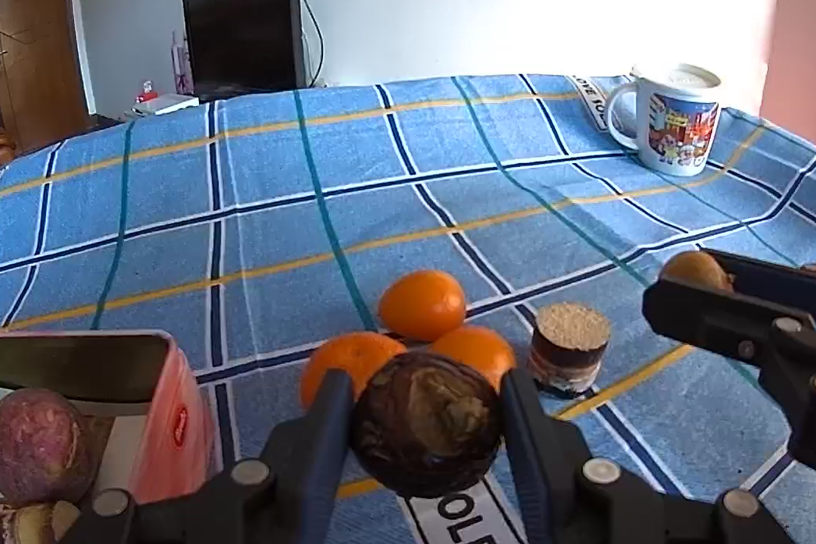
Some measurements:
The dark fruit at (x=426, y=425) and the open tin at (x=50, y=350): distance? approx. 17.5 centimetres
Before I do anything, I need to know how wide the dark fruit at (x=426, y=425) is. approx. 3.6 centimetres
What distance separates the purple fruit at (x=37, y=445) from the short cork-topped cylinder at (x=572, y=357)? approx. 20.8 centimetres
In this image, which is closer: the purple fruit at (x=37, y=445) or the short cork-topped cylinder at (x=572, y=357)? the purple fruit
